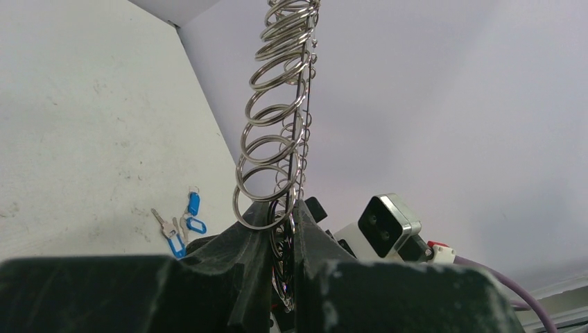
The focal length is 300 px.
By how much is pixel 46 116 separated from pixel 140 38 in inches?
12.91

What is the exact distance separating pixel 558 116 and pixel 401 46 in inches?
14.44

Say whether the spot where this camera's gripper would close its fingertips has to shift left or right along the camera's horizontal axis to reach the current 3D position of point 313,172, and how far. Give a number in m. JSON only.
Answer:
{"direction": "right", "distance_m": 0.058}

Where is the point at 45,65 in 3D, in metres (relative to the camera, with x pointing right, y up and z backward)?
(-0.315, 0.134, -0.378)

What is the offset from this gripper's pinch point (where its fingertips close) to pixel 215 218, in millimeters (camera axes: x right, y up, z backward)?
(-143, -77, -428)

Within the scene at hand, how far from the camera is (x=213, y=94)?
32.43 inches

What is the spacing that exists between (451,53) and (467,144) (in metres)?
0.21

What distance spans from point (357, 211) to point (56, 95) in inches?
24.85

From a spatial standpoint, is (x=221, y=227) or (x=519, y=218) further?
(x=519, y=218)

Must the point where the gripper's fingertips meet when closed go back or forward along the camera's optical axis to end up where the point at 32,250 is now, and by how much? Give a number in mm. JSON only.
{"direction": "forward", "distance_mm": 132}

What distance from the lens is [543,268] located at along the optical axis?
0.67 metres

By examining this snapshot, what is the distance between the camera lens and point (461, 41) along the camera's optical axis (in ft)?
2.19

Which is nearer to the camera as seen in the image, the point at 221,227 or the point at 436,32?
the point at 221,227

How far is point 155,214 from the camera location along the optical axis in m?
0.44

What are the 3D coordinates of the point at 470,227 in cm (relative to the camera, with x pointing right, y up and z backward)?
(41.7, -13.5, -69.6)

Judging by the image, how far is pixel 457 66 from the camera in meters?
0.67

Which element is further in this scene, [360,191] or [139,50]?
[360,191]

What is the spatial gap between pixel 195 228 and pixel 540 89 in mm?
762

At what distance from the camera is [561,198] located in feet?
2.13

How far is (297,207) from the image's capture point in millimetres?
124

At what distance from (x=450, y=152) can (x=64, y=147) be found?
723 millimetres

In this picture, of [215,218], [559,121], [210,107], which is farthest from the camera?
[210,107]

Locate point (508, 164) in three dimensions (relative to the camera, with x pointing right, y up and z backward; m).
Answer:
(0.486, 0.014, -0.666)

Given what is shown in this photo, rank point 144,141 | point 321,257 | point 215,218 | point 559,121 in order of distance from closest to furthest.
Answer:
point 321,257 → point 144,141 → point 215,218 → point 559,121

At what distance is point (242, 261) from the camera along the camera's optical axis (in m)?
0.07

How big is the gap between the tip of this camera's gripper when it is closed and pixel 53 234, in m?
0.29

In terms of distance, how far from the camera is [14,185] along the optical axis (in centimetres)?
29.1
